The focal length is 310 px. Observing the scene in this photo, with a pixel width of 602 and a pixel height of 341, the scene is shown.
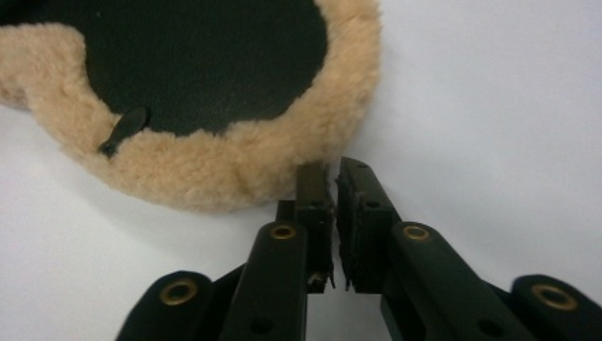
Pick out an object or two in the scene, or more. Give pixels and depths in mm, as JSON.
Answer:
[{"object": "fleece", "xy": [234, 171], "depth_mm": 93}]

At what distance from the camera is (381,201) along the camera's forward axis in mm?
75

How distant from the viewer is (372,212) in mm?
72

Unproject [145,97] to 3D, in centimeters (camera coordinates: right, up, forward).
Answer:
(-5.2, 2.5, 10.4)

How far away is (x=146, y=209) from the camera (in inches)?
4.61

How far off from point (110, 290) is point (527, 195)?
0.163 m

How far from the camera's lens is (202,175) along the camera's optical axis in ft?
0.302

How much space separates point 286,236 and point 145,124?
6.4 cm

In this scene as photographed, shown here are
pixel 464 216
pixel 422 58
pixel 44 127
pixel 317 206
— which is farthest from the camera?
pixel 422 58

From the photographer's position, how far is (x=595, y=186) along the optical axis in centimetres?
12.8

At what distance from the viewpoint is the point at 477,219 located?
0.121 meters

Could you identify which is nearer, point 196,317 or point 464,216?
point 196,317

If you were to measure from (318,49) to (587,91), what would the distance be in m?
0.135

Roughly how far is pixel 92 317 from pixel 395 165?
0.403 feet

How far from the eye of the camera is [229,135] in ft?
0.320

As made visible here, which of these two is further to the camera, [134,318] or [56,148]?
[56,148]

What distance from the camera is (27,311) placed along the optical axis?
4.02 inches

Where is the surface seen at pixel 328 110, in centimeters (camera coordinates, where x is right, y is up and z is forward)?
(0.9, 2.0, 10.3)
